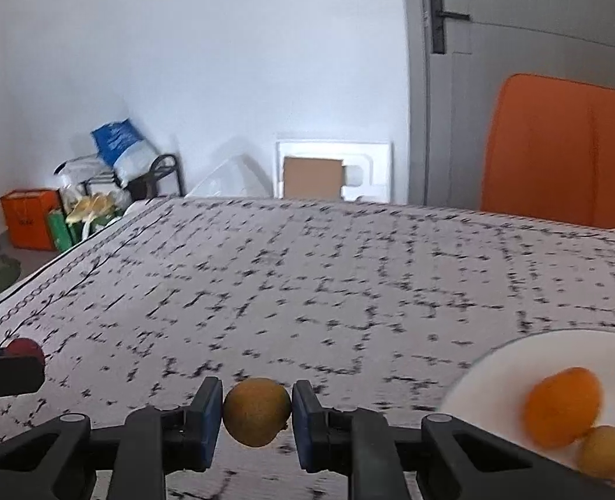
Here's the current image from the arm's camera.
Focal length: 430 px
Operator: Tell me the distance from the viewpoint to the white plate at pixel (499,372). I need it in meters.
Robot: 0.195
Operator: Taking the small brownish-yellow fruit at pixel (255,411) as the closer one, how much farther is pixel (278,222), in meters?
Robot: 0.339
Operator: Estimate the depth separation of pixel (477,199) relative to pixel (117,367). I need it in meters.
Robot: 1.359
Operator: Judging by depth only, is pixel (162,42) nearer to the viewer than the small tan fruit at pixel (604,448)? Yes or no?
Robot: No.
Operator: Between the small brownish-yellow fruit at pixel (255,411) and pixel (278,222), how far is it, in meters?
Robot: 0.347
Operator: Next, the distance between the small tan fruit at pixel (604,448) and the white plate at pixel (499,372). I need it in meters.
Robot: 0.069
